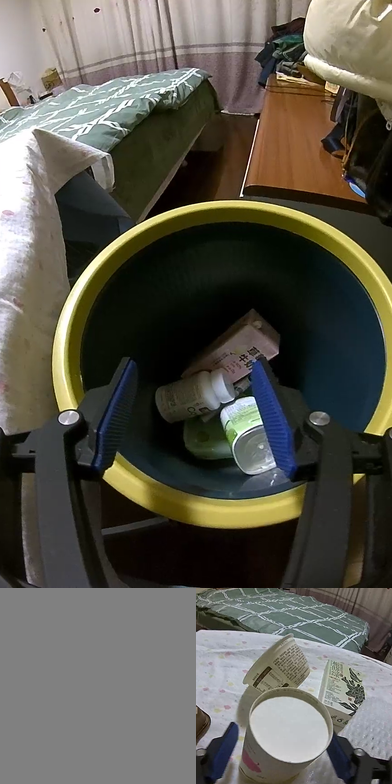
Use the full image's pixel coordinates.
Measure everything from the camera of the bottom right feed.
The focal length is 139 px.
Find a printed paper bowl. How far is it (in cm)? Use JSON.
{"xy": [278, 668], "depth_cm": 14.5}
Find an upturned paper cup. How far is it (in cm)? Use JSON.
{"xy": [280, 744], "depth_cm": 7.1}
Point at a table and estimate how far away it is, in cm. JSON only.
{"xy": [207, 667], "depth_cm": 21.8}
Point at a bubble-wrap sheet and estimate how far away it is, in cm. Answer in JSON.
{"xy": [376, 724], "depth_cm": 10.9}
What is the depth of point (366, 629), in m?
1.277
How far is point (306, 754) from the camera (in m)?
0.068
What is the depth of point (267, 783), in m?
0.113
